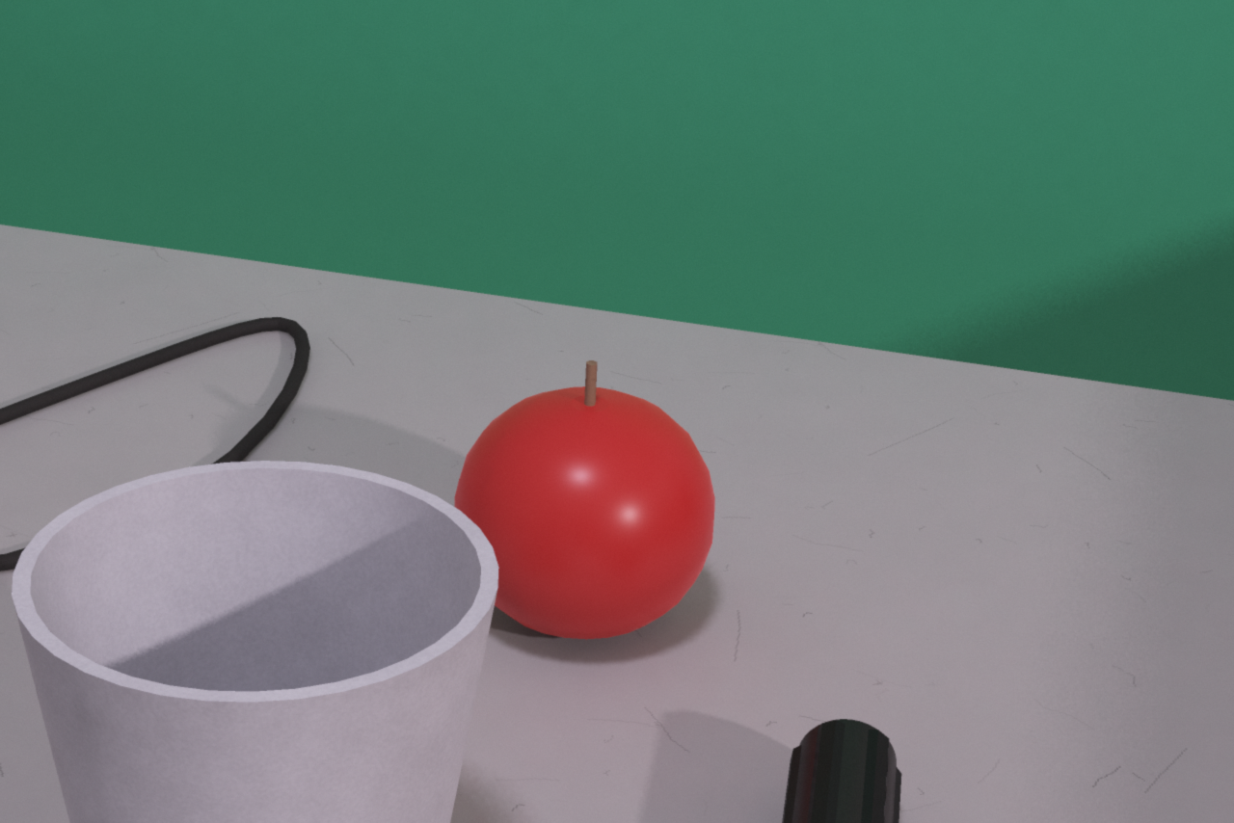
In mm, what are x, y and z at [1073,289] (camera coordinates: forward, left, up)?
(786, -152, 41)

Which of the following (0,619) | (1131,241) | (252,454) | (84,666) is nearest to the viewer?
(84,666)

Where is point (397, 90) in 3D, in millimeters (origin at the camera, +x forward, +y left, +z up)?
(815, 76, 111)

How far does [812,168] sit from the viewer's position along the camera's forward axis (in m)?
0.790

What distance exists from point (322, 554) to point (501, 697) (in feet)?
0.306

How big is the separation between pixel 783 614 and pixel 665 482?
0.058 meters

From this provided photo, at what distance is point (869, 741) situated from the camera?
1.559 ft

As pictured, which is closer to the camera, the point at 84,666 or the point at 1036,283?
the point at 84,666

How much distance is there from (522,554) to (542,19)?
319 millimetres

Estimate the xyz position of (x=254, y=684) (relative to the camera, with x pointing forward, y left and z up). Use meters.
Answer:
(0.448, 0.069, -0.052)

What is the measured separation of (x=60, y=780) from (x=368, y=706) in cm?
6.3

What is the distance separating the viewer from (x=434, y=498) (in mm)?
428

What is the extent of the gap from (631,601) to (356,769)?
0.490 feet

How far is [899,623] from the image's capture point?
1.830ft

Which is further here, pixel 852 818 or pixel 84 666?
pixel 852 818

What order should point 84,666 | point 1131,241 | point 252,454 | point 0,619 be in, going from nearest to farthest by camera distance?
point 84,666, point 0,619, point 252,454, point 1131,241

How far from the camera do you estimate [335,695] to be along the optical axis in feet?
1.212

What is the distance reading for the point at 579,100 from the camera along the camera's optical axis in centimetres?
80.0

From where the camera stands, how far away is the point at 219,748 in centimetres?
37.1

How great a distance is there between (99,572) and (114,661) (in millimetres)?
18

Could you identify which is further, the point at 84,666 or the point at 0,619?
the point at 0,619

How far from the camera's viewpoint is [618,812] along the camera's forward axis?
1.590ft

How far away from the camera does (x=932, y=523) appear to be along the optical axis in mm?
604
